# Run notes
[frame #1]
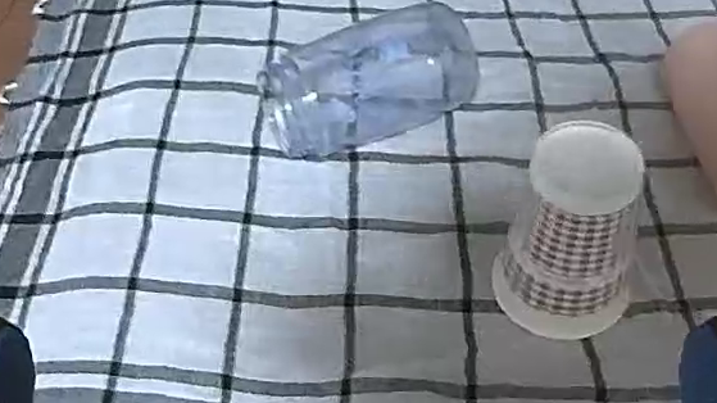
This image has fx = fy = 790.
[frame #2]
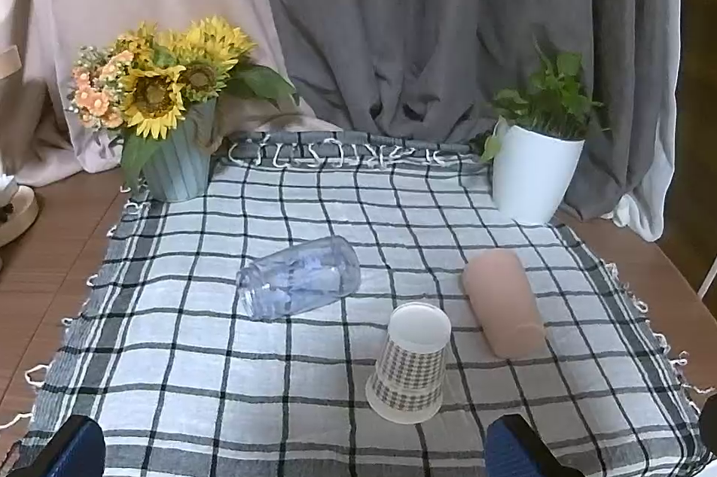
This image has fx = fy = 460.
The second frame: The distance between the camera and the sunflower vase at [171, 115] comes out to 51.1 cm.
